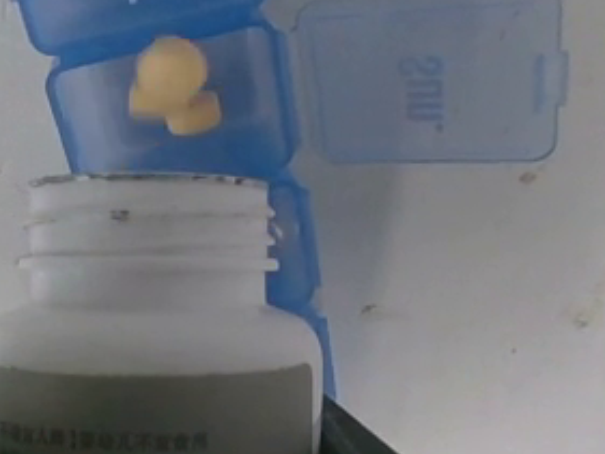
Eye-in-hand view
the surface at <392, 371> camera depth (centimetres) = 20.3
the surface at <162, 31> or the surface at <143, 201> in front = surface at <143, 201>
lens-to-surface at <289, 89> distance (centimetres) = 14.3
estimated depth of the surface at <199, 265> (centimetres) = 10.5
which nearer the surface at <470, 394> or the surface at <97, 54> = surface at <97, 54>
Distance (the surface at <470, 394>, the surface at <392, 371>) (centimetres) = 2.2
direct distance the surface at <199, 265>–the surface at <162, 31> (centimetres) = 4.5
